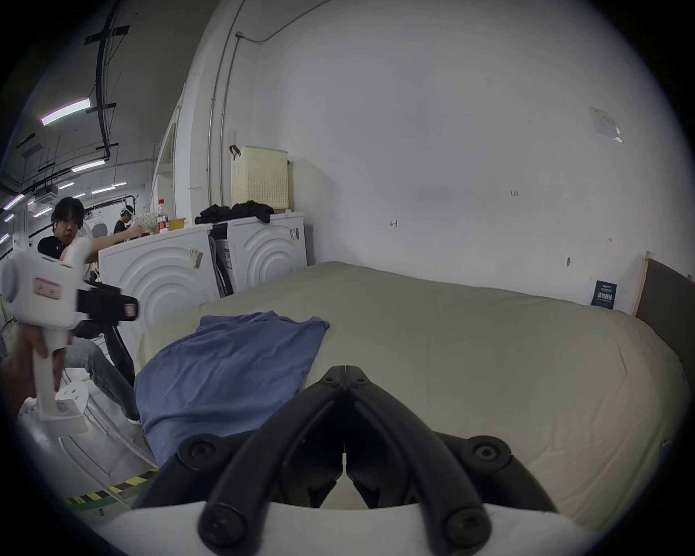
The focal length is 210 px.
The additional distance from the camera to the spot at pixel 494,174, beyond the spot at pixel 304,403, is 65.6 centimeters.
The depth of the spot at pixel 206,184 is 138.6 centimeters.
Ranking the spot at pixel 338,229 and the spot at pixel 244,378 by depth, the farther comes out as the spot at pixel 338,229.
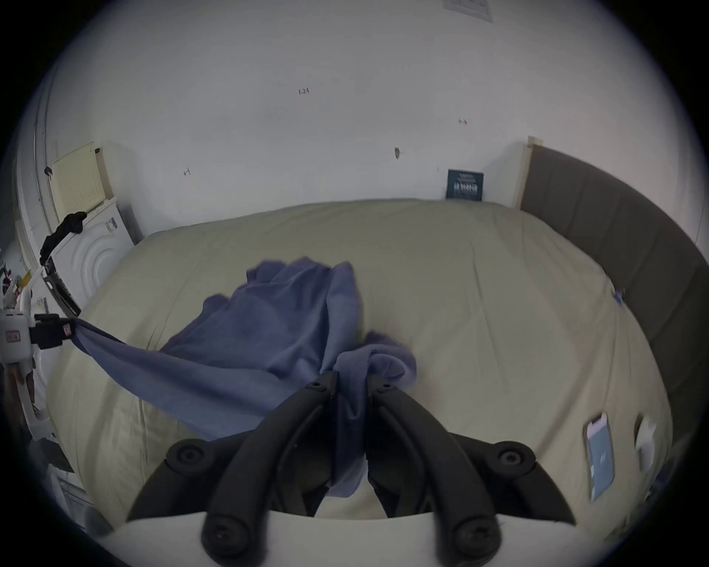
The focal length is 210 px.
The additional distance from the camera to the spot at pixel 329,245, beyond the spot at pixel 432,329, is 20.7 centimeters.
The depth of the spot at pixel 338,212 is 66.9 centimeters.
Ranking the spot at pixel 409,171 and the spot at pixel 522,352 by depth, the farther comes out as the spot at pixel 409,171.
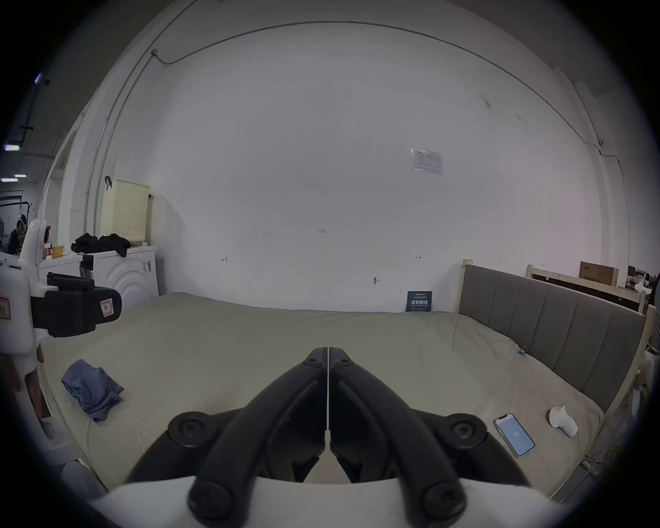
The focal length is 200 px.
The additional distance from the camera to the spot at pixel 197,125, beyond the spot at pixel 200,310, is 14.1 centimeters.
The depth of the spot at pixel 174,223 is 115.1 centimeters.
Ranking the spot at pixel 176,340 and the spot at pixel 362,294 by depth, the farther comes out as the spot at pixel 362,294.
